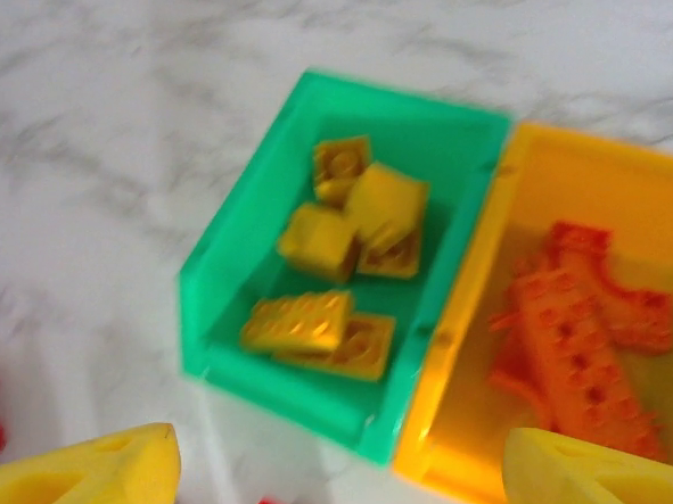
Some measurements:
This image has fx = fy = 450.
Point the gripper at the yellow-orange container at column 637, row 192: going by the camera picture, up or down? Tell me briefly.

Up from the camera's view.

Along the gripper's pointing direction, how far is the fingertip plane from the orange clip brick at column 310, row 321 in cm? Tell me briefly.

Looks like 13.5 cm.

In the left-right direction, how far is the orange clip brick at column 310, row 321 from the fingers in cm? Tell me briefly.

Something like 1.7 cm to the left.

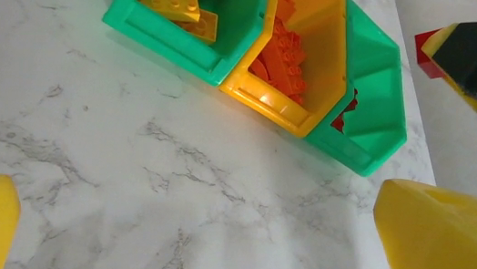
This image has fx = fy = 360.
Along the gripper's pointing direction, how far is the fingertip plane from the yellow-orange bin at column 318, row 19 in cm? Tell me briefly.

Looks like 35.9 cm.

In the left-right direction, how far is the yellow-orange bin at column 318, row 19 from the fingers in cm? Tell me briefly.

Something like 14.9 cm to the right.

